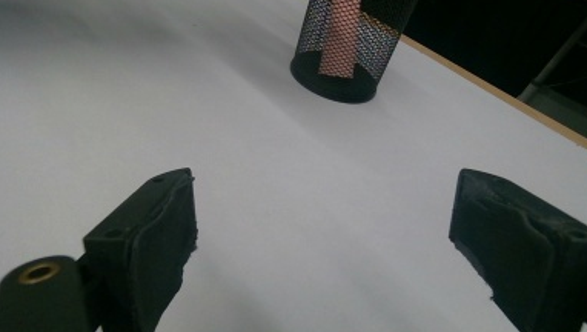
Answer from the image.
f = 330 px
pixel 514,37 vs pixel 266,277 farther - Pixel 514,37.
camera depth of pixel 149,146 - 0.19 meters.
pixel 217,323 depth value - 0.13 meters.
